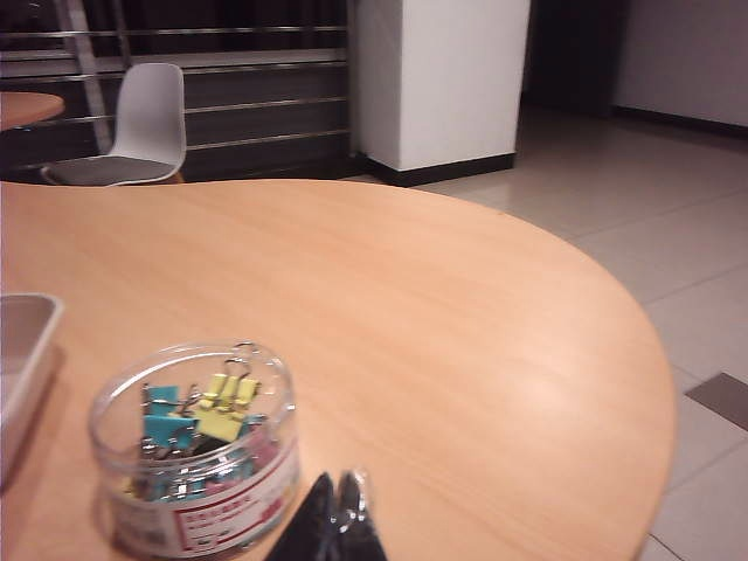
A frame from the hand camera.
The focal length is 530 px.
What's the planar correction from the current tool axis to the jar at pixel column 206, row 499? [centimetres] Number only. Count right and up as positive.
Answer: [-7.4, -13.5]
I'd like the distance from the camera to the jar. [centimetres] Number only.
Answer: 24.8
